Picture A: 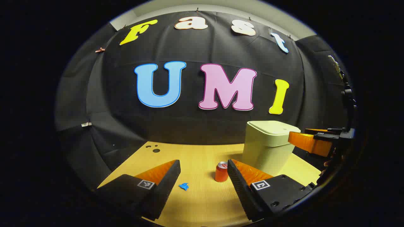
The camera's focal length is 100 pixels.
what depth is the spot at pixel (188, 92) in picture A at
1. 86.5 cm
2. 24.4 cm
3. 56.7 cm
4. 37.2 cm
3
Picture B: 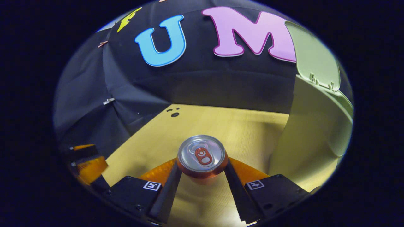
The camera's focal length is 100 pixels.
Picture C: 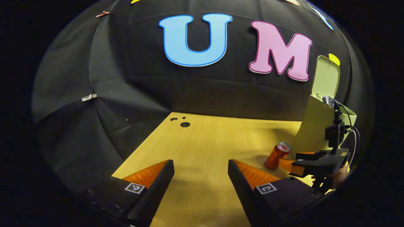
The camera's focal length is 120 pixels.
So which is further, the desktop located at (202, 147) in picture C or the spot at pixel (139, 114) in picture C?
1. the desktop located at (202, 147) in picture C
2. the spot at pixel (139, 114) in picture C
2
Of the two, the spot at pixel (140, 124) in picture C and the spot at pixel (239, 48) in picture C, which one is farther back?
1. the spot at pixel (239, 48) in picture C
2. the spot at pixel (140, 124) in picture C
2
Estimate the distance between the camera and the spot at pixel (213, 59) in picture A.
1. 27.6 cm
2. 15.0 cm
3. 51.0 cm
3
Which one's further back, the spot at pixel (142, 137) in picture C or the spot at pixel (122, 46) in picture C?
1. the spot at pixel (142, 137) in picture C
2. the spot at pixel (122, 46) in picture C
1
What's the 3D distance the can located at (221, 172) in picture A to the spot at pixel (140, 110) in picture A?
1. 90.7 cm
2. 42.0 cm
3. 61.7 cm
3
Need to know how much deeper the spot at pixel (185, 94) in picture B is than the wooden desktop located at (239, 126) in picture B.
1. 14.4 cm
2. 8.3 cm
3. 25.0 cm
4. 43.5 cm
1
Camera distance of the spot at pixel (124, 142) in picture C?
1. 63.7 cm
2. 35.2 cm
1
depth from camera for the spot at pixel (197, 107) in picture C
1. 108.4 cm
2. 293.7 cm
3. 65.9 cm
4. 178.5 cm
3
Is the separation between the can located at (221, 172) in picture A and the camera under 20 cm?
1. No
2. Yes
1
